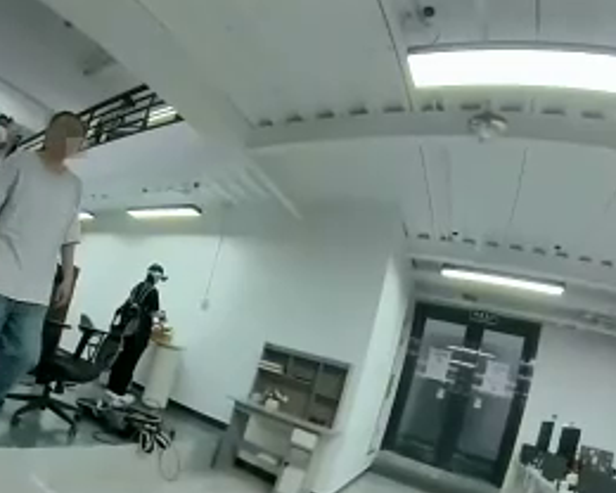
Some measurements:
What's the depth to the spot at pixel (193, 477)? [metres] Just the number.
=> 2.26
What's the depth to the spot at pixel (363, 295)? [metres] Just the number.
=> 3.24
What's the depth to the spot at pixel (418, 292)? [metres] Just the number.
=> 5.36
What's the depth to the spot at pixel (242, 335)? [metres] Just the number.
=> 3.44
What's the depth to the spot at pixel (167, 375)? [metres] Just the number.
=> 3.25
